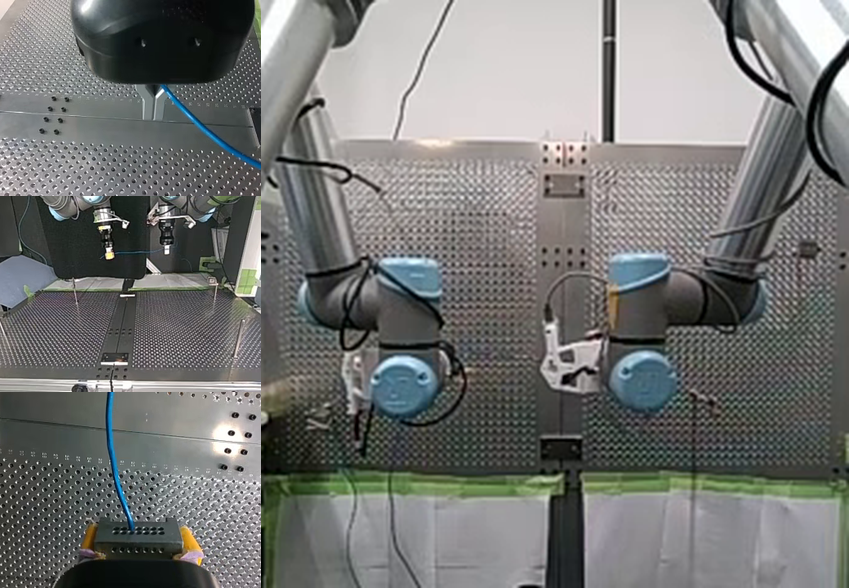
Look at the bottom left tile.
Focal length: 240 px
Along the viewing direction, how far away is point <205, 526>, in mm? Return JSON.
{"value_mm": 484}

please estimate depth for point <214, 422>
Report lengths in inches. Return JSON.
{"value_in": 16.8}

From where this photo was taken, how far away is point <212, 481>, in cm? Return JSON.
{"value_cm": 45.8}

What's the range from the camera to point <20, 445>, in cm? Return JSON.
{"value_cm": 44.3}

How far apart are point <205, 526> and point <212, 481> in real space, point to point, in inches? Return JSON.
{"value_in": 3.6}

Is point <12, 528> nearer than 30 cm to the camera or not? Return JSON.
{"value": false}

